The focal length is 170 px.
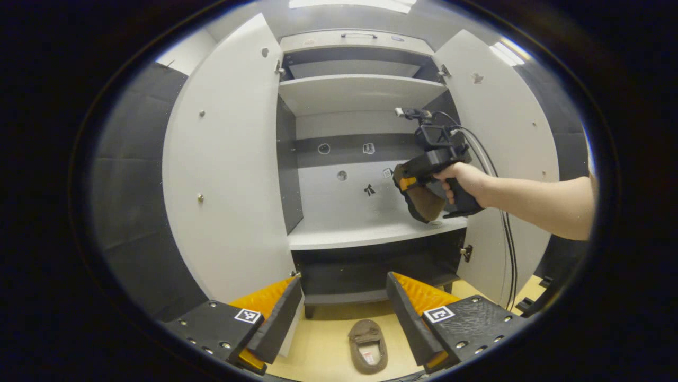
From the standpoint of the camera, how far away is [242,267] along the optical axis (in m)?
0.170

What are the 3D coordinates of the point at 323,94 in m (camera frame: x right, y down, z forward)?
(-0.045, -0.325, 0.416)

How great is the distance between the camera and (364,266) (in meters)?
0.518

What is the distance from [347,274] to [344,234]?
19.7 centimetres

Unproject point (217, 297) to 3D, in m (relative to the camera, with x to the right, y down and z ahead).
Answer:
(-0.122, 0.120, 0.104)

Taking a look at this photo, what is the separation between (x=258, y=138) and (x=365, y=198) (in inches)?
17.59

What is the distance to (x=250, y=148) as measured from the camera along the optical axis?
228 millimetres

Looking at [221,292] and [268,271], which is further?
[268,271]

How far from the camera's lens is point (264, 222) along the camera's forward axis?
256 millimetres

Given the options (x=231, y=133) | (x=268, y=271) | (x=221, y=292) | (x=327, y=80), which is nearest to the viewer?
(x=221, y=292)

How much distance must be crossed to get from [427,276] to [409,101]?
2.075ft

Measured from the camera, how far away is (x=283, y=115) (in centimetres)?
42.2

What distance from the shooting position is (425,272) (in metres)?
0.415

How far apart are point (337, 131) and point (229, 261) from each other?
0.566 meters

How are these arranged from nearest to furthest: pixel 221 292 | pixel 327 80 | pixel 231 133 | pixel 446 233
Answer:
1. pixel 221 292
2. pixel 231 133
3. pixel 327 80
4. pixel 446 233

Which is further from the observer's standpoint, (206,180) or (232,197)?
(232,197)

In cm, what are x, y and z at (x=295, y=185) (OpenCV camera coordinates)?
(-14.1, -2.6, 54.2)

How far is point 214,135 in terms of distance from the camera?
0.137 meters

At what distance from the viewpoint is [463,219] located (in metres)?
0.374

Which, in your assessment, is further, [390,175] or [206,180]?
[390,175]

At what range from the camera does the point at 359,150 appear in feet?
1.935

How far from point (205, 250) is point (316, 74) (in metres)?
0.700

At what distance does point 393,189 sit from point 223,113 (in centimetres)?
58.7
